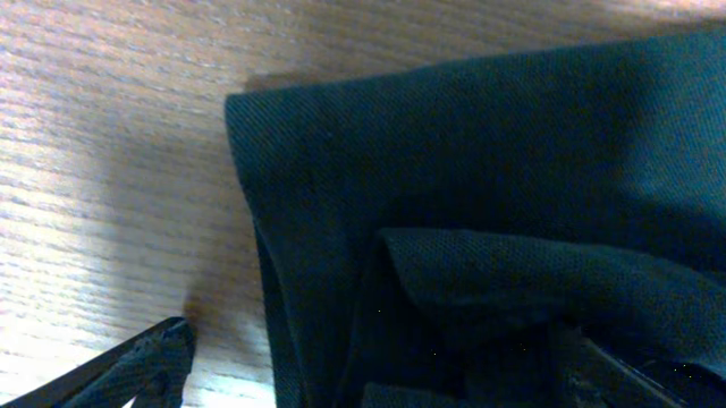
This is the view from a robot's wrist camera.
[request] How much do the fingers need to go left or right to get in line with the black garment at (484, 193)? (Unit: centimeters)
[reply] right: 3.1 centimeters
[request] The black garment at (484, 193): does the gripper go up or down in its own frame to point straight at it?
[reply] up
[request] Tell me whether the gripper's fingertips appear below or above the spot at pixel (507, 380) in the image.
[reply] above
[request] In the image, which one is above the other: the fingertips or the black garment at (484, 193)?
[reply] the black garment at (484, 193)
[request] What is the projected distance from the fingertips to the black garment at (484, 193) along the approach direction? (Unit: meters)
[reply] approx. 0.014 meters
